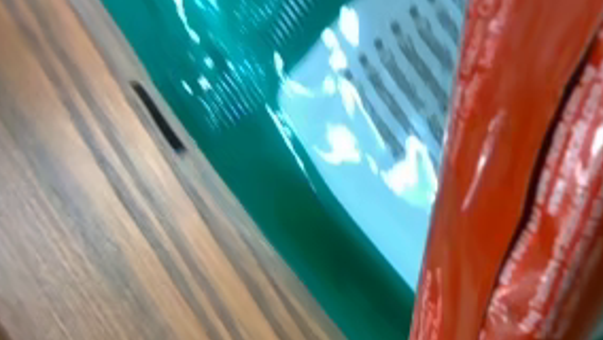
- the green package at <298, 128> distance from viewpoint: 4.6 in
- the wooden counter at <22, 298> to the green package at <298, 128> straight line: 6.0 in
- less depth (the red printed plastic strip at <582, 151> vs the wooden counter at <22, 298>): The red printed plastic strip
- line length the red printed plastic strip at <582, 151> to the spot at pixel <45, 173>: 7.1 in
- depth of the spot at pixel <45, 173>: 8.1 in
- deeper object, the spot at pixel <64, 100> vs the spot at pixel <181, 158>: The spot at pixel <64, 100>
